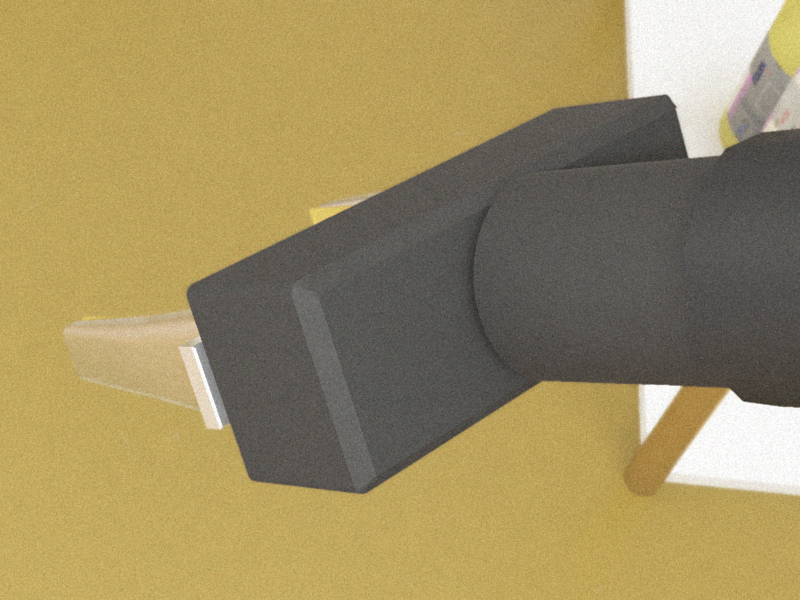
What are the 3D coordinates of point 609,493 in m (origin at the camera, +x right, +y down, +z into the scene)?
(0.100, 0.092, 0.804)

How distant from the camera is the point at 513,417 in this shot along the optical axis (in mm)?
816

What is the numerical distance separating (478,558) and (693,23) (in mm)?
345

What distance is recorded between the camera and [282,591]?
2.477 feet

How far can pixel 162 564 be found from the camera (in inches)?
29.62

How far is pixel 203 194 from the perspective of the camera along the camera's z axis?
851 mm

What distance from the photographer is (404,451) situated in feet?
1.142

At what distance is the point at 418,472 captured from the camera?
0.794 meters

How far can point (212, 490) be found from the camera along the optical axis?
0.773 m

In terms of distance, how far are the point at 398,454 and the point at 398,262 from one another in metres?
0.040

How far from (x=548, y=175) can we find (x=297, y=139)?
0.526m

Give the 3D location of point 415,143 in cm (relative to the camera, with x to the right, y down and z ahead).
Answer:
(0.8, -8.2, 88.7)

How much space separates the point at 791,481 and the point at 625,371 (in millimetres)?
497

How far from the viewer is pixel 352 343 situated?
339mm

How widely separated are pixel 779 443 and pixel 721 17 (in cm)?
26.3

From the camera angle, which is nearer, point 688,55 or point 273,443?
point 273,443

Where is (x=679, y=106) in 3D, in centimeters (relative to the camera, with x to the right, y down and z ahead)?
(15.1, -10.5, 91.3)

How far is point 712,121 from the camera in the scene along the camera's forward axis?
0.912 metres

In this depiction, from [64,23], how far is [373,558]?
0.333m

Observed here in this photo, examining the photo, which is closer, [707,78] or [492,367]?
[492,367]

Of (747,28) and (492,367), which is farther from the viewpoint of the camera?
(747,28)
